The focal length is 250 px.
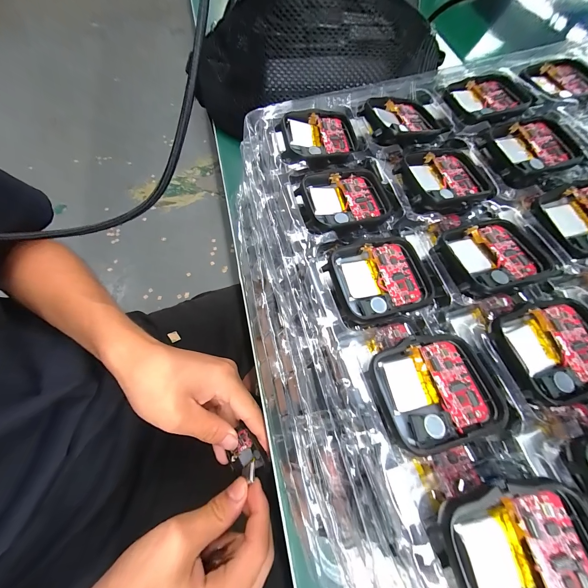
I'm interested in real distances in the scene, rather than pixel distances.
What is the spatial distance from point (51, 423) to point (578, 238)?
0.41 metres

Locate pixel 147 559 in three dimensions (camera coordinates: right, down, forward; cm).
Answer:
(-9.6, 17.3, 16.5)

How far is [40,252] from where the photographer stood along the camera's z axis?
0.909 feet

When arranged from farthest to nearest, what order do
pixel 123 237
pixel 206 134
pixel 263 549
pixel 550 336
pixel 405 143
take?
pixel 206 134 → pixel 123 237 → pixel 263 549 → pixel 405 143 → pixel 550 336

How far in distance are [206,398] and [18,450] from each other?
0.562ft

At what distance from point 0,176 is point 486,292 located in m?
0.41

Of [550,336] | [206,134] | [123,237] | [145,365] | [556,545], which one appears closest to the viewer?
[556,545]

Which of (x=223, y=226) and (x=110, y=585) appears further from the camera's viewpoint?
(x=223, y=226)

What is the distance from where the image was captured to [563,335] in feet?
0.34

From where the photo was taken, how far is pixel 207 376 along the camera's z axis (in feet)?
0.69

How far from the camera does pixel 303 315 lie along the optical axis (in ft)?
0.48

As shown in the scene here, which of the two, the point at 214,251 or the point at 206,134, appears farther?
the point at 206,134

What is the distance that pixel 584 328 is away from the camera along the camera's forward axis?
0.11 meters

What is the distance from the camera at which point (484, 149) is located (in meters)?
0.15

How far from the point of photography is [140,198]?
1.08 meters

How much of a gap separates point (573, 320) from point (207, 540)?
25.9cm

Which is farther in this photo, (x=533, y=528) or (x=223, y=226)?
(x=223, y=226)

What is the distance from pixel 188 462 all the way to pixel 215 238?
0.87 m

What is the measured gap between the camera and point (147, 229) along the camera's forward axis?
105.4 cm

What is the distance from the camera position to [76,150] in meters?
1.24

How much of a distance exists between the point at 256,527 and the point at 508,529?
170mm

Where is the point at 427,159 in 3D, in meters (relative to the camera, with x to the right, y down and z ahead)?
(0.077, -0.078, 0.146)

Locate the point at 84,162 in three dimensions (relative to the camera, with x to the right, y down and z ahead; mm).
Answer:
(-1042, -656, 1256)
